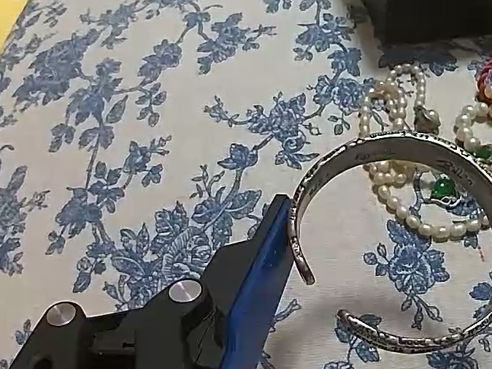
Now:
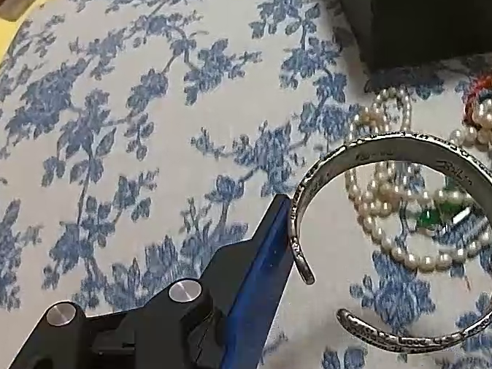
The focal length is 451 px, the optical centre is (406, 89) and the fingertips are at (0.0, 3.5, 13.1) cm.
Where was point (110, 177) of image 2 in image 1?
[121, 143]
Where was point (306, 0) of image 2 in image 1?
out of view
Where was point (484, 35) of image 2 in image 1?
out of view
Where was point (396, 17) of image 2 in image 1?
out of view
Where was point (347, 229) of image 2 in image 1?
[359, 203]
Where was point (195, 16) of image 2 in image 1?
out of view
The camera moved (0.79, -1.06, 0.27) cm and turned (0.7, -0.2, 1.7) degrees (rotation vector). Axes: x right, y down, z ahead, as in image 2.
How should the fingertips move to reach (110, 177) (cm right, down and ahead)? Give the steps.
In image 1: (121, 143)
Lens distortion: too large to triangulate
Estimated depth ≈ 18.3 cm
Right of the camera ≈ -14.5 cm
Down from the camera ≈ 4.4 cm
From the fingertips = (right, down, depth) − fingertips = (-14.5, 4.4, 18.3) − (0.0, 3.5, 13.1) = (-14.5, 0.9, 5.2) cm
If I closed now, would that point be between the fingertips? no
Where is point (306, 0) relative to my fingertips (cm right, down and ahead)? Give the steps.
In image 1: out of view, so can't triangulate
Estimated depth ≈ 30.6 cm
Right of the camera ≈ -7.0 cm
Down from the camera ≈ -6.2 cm
From the fingertips = (right, down, depth) − fingertips = (-7.0, -6.2, 30.6) − (0.0, 3.5, 13.1) = (-7.0, -9.7, 17.5) cm
If I closed now, would that point be between the fingertips? no
